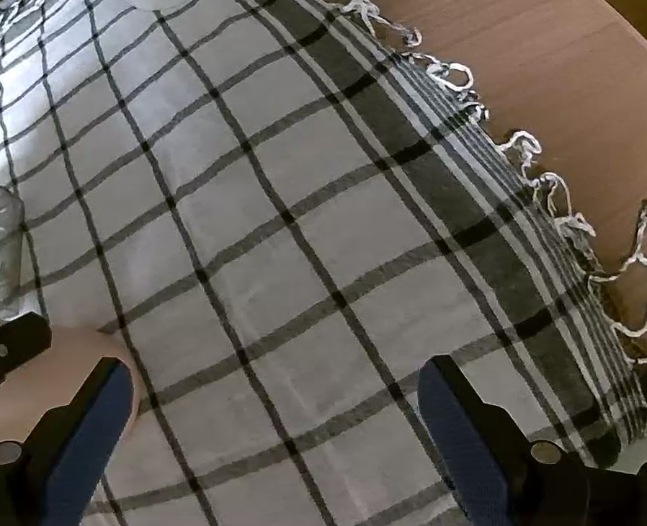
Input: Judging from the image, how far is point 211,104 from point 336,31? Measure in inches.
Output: 3.7 inches
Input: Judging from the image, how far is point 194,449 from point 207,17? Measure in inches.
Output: 11.8 inches
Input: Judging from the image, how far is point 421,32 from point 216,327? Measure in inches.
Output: 8.7 inches
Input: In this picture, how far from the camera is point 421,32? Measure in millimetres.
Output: 256 millimetres
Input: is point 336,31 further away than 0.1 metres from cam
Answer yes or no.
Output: yes
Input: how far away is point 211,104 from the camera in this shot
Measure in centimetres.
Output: 26.9 centimetres
